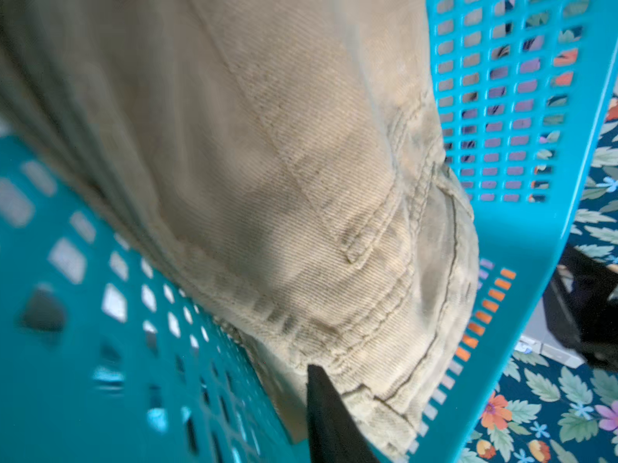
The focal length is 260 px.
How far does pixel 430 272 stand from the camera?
6.39 inches

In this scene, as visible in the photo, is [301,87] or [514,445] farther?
[514,445]

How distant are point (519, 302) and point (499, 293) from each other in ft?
0.04

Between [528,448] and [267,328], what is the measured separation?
867 mm

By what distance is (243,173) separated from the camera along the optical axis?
3.78 inches

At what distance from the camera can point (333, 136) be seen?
0.10 m

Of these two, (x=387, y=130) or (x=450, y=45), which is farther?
(x=450, y=45)

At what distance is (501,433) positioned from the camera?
0.70 meters

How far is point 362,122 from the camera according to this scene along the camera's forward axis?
10.9 centimetres

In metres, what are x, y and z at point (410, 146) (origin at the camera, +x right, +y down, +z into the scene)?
(0.055, -0.044, 0.153)

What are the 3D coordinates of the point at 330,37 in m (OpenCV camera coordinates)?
(0.007, -0.065, 0.095)

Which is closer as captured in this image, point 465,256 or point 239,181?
point 239,181

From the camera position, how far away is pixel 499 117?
18.7 centimetres

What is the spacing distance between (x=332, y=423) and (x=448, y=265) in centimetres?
12.8

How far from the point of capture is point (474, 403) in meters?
0.18

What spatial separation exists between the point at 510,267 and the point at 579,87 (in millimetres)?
111

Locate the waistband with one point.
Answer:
[375, 280]

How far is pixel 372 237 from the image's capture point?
0.12 m
